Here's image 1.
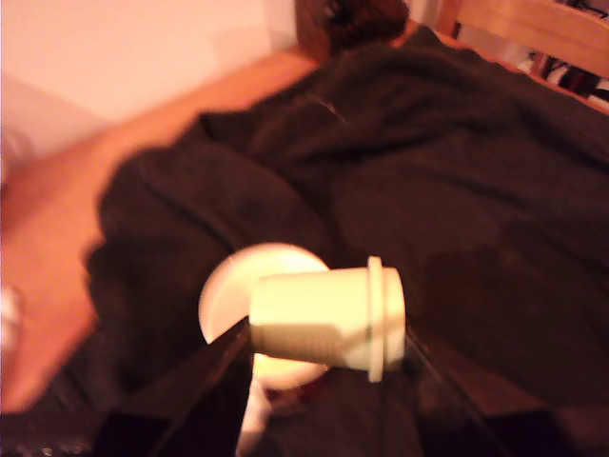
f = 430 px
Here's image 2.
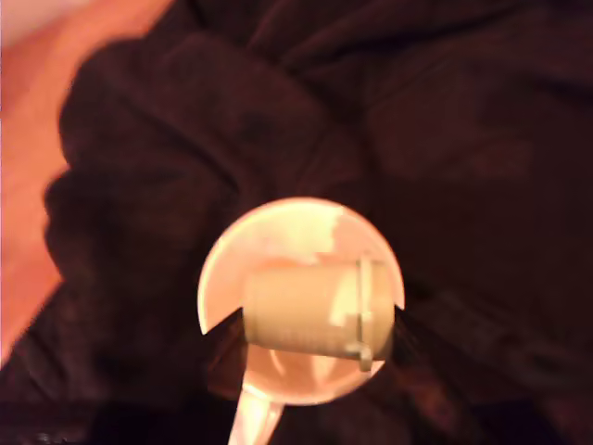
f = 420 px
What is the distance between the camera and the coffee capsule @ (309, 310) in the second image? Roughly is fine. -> The range from the camera to the coffee capsule @ (309, 310) in the second image is 107 millimeters.
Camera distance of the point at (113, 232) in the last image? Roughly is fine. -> Relative to the camera, the point at (113, 232) in the last image sits at a depth of 235 millimeters.
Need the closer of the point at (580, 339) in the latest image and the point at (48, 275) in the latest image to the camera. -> For the point at (580, 339) in the latest image versus the point at (48, 275) in the latest image, closer to the camera is the point at (580, 339) in the latest image.
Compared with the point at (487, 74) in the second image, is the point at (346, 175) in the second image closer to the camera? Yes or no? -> yes
